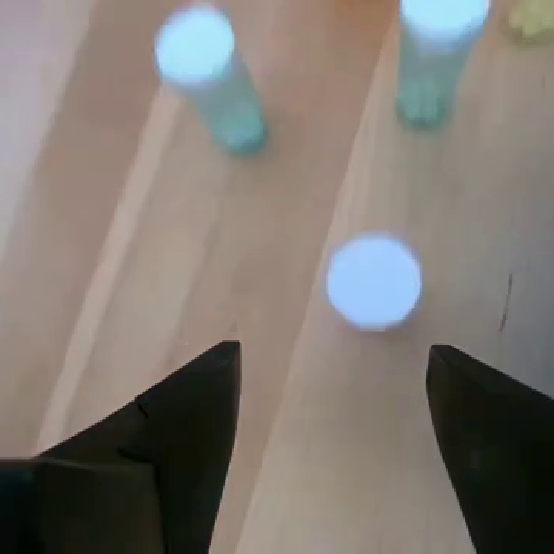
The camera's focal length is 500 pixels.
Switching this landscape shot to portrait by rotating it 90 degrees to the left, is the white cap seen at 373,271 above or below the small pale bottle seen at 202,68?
above
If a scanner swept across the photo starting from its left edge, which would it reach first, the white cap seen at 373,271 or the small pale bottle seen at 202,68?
the small pale bottle
